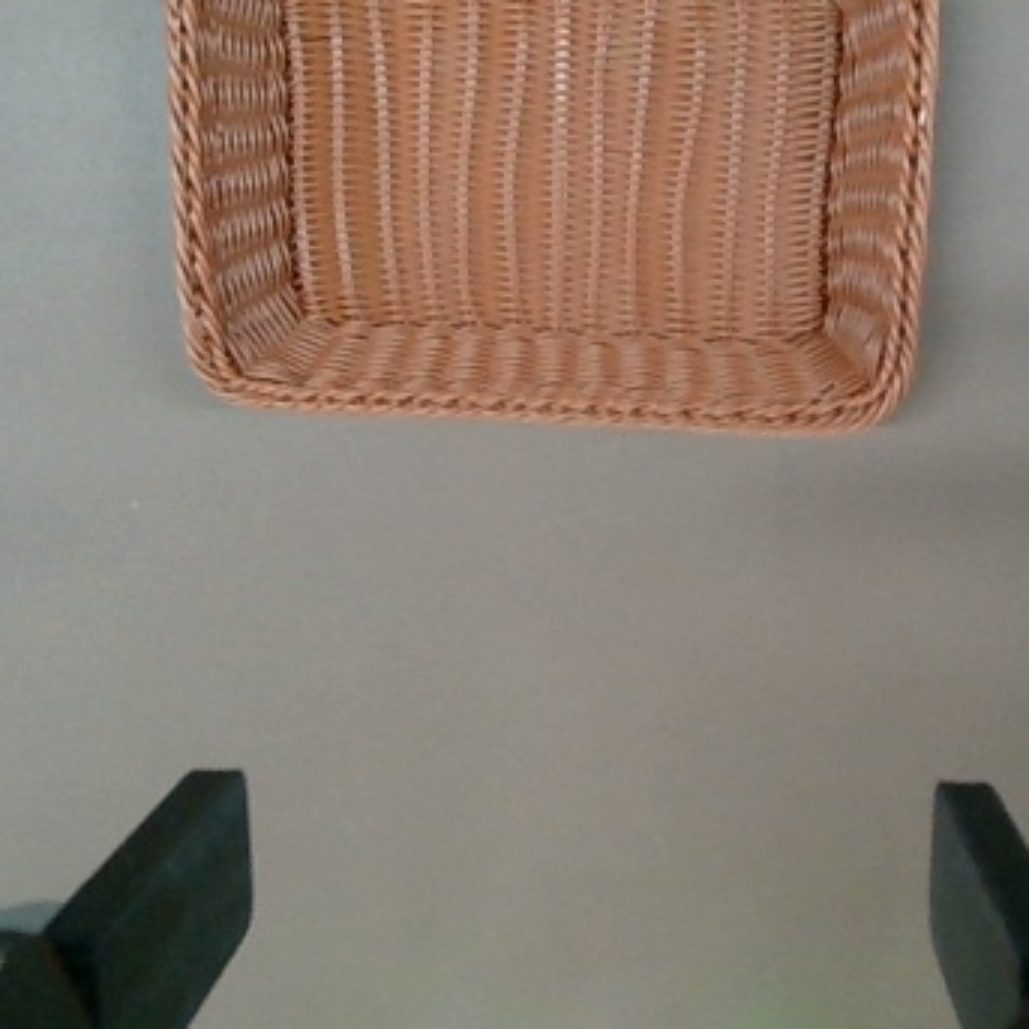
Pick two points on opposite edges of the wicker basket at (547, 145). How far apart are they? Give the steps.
True size ≈ 34.4 cm
Edges: (175, 130), (927, 164)
Size in the image = √((927 − 175)² + (164 − 130)²) = 753 px
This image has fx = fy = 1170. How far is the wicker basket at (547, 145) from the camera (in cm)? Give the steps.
Depth = focal length × true size ÷ size in the image = 1170 × 34.4 ÷ 753 = 53.5 cm
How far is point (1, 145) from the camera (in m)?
0.591
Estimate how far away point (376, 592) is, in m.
0.638
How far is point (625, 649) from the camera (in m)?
0.643
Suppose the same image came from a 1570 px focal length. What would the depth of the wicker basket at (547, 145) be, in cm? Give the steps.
Depth = focal length × true size ÷ size in the image = 1570 × 34.4 ÷ 753 = 71.7 cm
